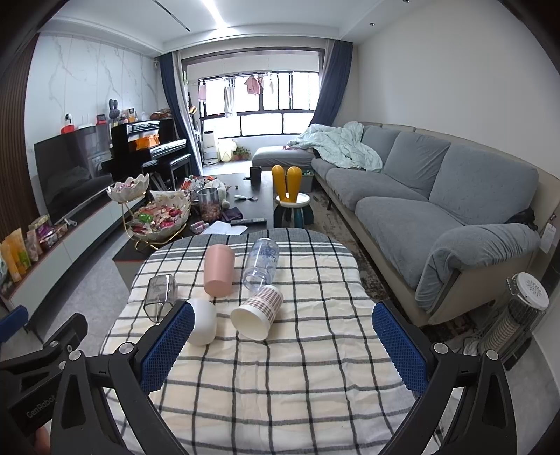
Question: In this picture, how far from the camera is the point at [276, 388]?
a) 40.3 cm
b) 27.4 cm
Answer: b)

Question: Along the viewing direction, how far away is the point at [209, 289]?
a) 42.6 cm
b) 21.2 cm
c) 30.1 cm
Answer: a)

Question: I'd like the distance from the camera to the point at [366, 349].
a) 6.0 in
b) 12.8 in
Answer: b)

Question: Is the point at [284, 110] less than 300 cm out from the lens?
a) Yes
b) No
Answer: b)

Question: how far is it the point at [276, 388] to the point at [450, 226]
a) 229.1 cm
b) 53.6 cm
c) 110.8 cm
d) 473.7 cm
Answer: c)

